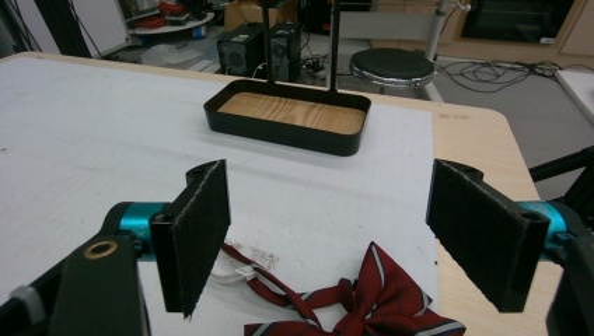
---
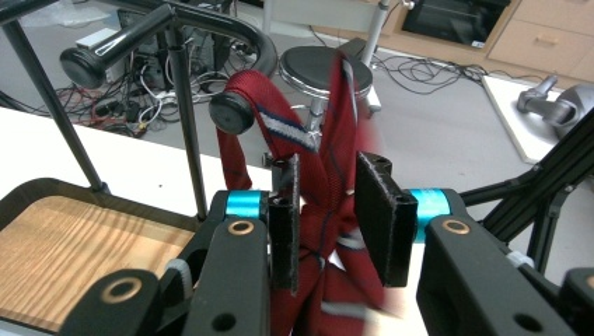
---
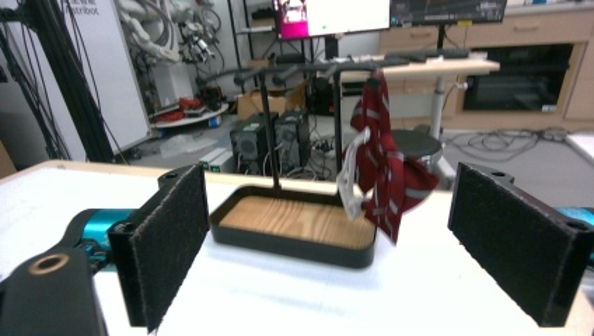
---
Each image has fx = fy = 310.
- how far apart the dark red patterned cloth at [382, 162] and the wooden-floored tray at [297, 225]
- approximately 14.5 centimetres
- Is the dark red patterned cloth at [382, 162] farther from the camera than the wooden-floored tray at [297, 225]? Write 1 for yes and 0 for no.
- 0
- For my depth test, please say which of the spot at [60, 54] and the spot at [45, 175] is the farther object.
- the spot at [60, 54]
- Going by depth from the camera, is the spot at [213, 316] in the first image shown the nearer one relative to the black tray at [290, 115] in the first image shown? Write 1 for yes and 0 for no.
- 1
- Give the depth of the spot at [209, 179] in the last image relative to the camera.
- approximately 54.1 centimetres
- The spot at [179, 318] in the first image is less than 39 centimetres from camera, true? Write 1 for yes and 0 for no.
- 1
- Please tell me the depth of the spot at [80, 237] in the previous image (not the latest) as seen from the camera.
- approximately 23.3 centimetres
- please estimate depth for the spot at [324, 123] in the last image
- approximately 271.8 centimetres
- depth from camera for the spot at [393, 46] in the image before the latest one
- approximately 222.9 centimetres
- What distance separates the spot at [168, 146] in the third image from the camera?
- approximately 252.2 centimetres
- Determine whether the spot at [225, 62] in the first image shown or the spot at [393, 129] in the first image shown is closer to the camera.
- the spot at [393, 129] in the first image shown
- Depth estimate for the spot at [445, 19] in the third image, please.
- approximately 148.3 centimetres
